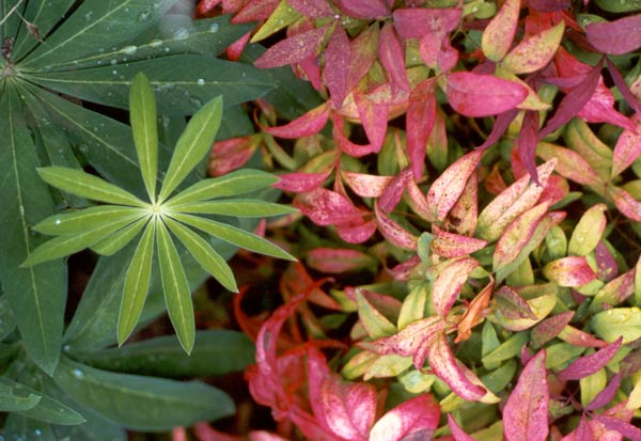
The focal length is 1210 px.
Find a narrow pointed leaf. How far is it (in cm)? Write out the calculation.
Position in the image: (175, 288)
Edge pixels: (160, 222), (189, 352)
Size in the image = sqrt((189 - 160)^2 + (352 - 222)^2) = 133 px
Actual size ≈ 5.4 cm
Distance from the camera = focal length * actual size / size in the image = 1210 * 5.4 / 133 = 49.1 cm
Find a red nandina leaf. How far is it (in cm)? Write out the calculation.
Position in the image: (420, 124)
Edge pixels: (415, 177), (425, 80)
Size in the image = sqrt((425 - 415)^2 + (177 - 80)^2) = 98 px
Actual size ≈ 3.9 cm
Distance from the camera = focal length * actual size / size in the image = 1210 * 3.9 / 98 = 48.2 cm
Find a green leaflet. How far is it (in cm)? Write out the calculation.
Position in the image: (141, 398)
Edge pixels: (56, 381), (233, 411)
Size in the image = sqrt((233 - 56)^2 + (411 - 381)^2) = 180 px
Actual size ≈ 8.6 cm
Distance from the camera = focal length * actual size / size in the image = 1210 * 8.6 / 180 = 57.8 cm
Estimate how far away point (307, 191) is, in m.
0.54
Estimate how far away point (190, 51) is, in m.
0.53
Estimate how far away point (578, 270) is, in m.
0.50
